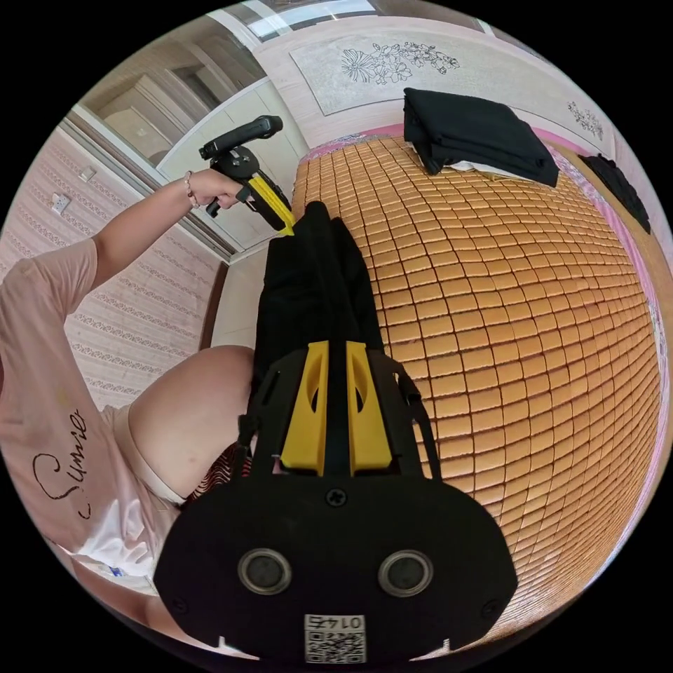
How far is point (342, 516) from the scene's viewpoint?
4.0 cm

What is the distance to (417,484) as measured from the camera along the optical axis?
0.04 m

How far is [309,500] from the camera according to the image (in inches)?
1.71

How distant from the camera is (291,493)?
4.5cm

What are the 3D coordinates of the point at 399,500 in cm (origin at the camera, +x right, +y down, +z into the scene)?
(1.7, 4.4, 4.2)

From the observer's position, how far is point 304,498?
0.04m

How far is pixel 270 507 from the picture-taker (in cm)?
4.1

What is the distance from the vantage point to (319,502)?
0.04m

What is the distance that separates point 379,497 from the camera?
0.04 metres

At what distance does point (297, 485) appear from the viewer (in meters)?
0.05
